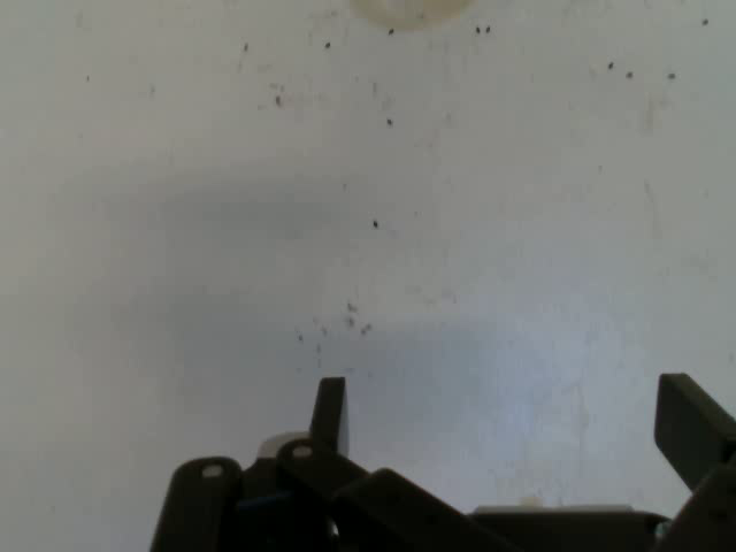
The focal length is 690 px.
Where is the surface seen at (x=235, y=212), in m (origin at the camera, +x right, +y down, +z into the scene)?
(-0.064, -0.031, 0.334)

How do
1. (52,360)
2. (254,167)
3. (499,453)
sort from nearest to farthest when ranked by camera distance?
(499,453), (52,360), (254,167)

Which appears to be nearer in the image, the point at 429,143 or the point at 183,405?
the point at 183,405

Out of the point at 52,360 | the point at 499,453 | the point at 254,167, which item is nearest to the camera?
the point at 499,453

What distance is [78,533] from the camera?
28.9cm

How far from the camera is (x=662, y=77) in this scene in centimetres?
34.5

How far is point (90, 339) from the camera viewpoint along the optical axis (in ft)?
1.041

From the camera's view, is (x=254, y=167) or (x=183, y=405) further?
(x=254, y=167)

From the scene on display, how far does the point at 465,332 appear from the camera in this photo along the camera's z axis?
0.308m

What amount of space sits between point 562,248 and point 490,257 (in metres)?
0.033

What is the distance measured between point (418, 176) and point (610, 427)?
14.2cm

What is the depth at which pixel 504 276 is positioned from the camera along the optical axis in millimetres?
316

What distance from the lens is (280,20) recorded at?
0.369 meters

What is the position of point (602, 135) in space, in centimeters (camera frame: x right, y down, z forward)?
(11.3, -6.8, 33.7)

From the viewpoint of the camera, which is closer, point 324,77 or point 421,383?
point 421,383

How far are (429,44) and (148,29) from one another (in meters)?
0.149

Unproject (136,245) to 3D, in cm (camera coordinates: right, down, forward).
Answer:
(-11.0, -1.5, 33.2)

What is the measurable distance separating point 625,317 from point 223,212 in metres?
0.190

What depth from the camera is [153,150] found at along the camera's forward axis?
0.348m

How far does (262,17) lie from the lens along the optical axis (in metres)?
0.370

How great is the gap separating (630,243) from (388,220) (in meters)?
0.111

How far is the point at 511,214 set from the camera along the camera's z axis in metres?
0.326

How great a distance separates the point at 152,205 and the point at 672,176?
0.247m
